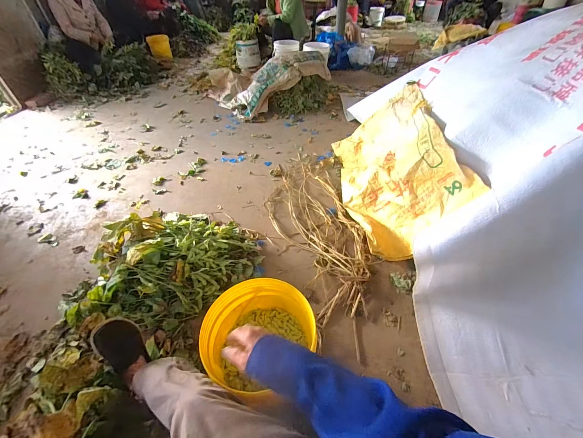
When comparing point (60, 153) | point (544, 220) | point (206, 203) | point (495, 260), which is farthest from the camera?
point (60, 153)

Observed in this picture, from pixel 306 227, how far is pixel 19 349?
1.03m

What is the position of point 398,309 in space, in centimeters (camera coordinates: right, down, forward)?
(35.0, 29.6, 85.7)

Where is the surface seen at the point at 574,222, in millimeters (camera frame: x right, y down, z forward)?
(690, 10, 636)

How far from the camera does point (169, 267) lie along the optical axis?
881 millimetres

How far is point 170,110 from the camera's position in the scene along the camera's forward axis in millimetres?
2077

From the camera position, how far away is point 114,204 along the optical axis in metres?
1.28

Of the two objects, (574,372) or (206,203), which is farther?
(206,203)

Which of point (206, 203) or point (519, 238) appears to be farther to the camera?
point (206, 203)

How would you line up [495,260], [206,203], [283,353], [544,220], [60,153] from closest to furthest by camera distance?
[283,353] → [544,220] → [495,260] → [206,203] → [60,153]

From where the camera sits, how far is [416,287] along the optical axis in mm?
776

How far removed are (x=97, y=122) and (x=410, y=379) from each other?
8.007 ft

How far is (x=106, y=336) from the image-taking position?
650mm

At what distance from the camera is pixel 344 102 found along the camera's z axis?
6.933 feet

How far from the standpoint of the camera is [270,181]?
1.37 metres

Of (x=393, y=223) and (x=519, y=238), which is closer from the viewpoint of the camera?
(x=519, y=238)

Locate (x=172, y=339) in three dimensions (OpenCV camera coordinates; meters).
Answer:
(-0.360, 0.365, 0.791)

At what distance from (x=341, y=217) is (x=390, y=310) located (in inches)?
17.57

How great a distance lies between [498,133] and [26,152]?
242.6 cm

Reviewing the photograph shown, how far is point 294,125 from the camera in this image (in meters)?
1.86

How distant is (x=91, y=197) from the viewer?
1.31 meters

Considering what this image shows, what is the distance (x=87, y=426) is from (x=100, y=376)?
0.16 m

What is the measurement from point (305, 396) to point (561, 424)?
0.71 meters
